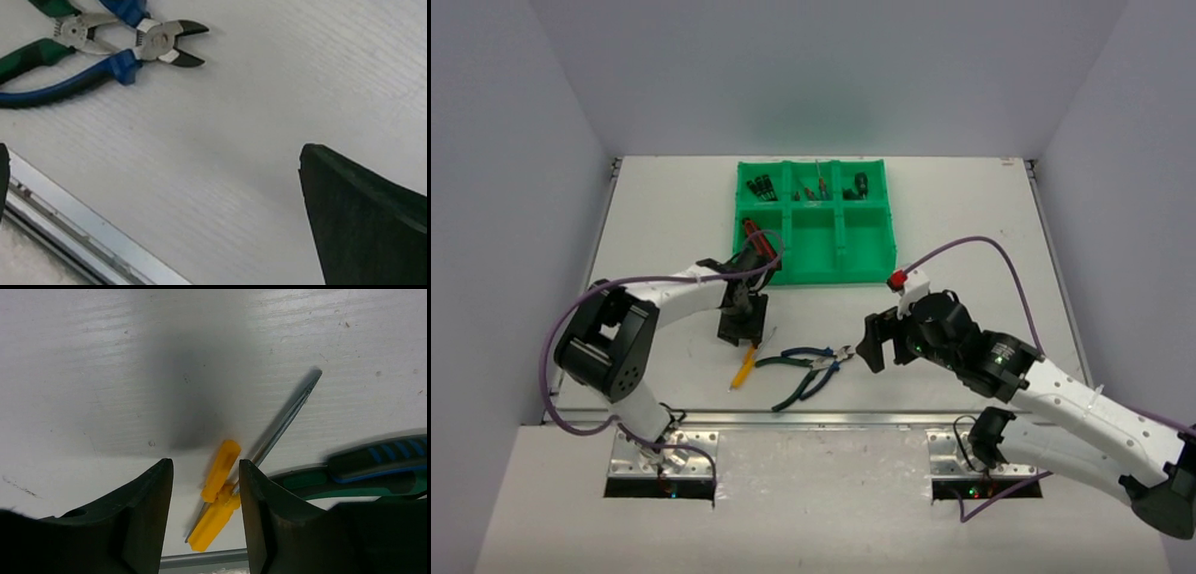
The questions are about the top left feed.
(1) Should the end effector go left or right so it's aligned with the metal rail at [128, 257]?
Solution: left
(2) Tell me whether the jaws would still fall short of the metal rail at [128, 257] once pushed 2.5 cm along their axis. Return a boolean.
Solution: true
